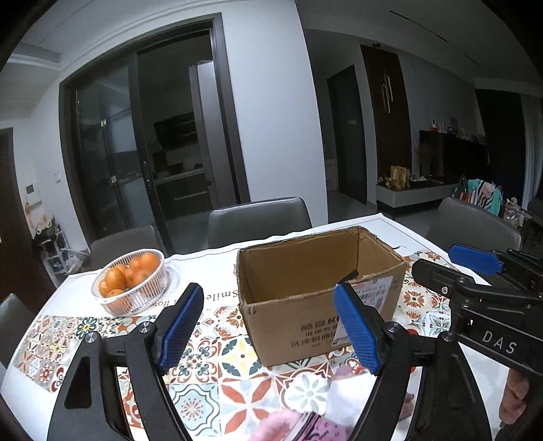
point (x=355, y=68) camera range:
1.96 m
farther from camera (point (x=352, y=173) vs point (x=420, y=262)):
point (x=352, y=173)
depth of point (x=400, y=200):
2.07 m
nearer the camera, point (x=333, y=288) or point (x=351, y=159):
point (x=333, y=288)
range to point (x=214, y=160):
1.49 m
spatial distance point (x=333, y=288) to point (x=351, y=159):
3.20 m
